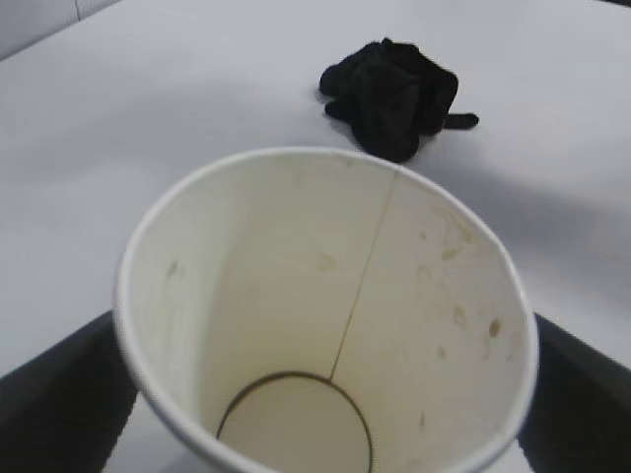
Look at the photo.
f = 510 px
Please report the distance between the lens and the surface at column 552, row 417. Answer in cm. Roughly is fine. About 10 centimeters
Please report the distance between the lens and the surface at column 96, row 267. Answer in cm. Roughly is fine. About 23 centimeters
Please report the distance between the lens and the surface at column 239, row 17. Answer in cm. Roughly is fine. About 41 centimeters
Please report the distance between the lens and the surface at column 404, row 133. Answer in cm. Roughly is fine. About 29 centimeters
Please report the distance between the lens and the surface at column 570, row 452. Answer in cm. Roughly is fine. About 9 centimeters
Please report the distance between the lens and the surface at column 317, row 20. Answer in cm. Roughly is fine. About 42 centimeters
